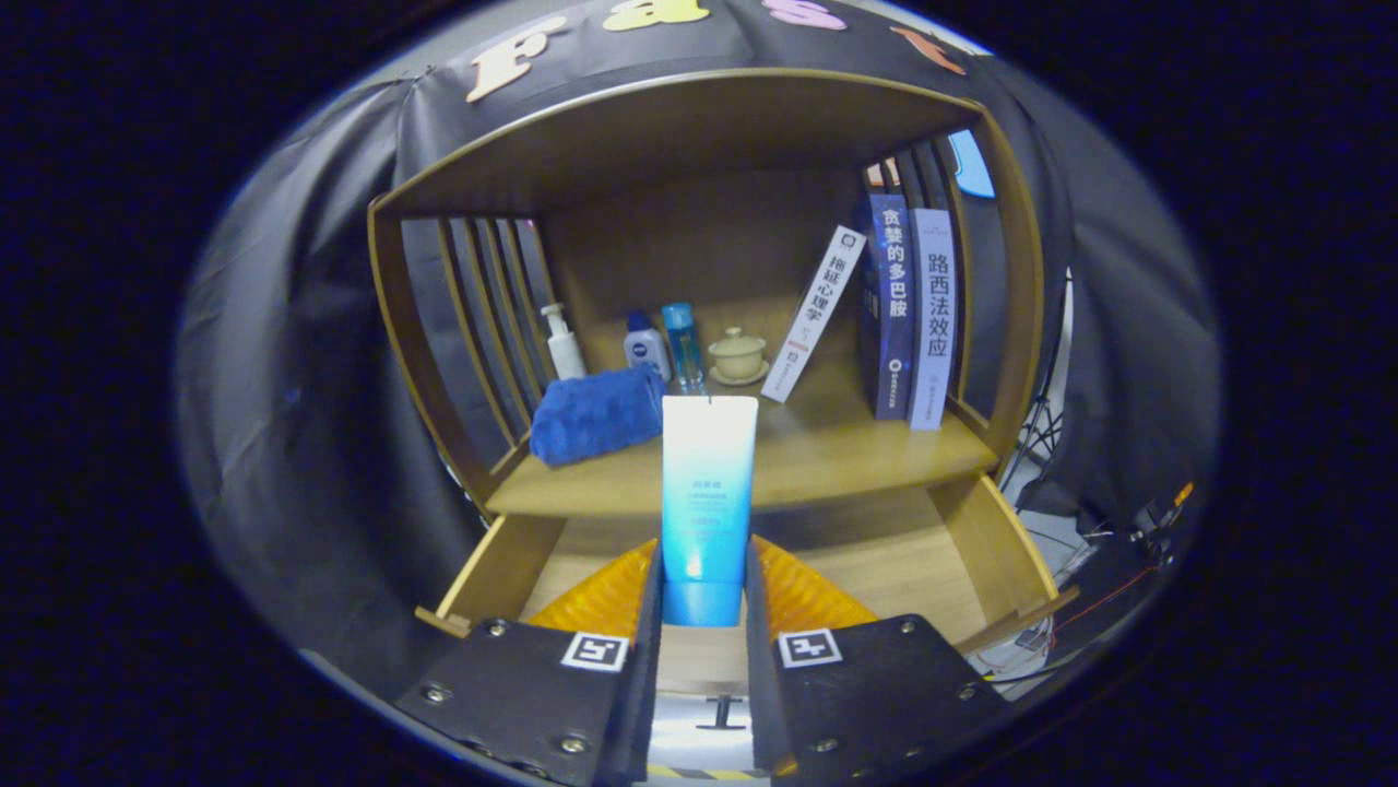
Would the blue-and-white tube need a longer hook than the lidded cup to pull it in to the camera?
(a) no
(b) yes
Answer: a
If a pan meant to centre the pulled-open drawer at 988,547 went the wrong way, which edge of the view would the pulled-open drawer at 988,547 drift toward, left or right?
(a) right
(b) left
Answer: a
